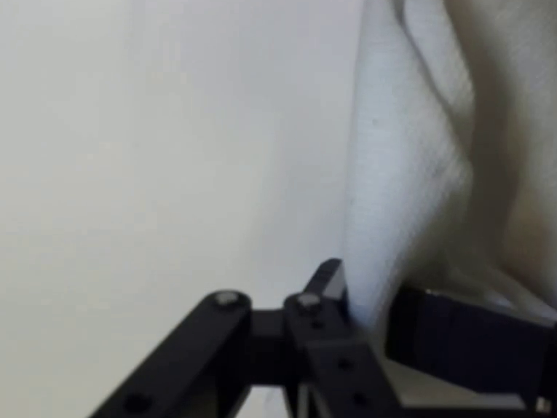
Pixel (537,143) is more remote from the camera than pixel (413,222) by 3 centimetres.
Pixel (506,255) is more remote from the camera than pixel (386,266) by 4 centimetres.
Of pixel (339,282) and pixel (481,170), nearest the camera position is pixel (339,282).
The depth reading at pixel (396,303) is 14 centimetres.
